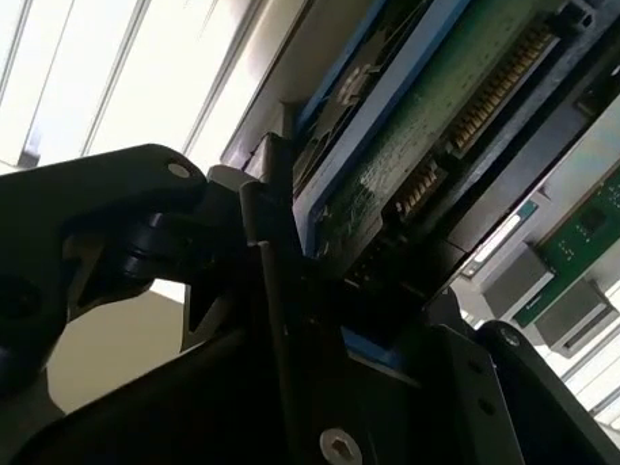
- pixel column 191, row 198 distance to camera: 10 cm
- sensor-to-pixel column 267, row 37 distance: 21 cm
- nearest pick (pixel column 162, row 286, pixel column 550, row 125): pixel column 550, row 125
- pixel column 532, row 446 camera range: 10 cm
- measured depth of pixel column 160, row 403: 7 cm
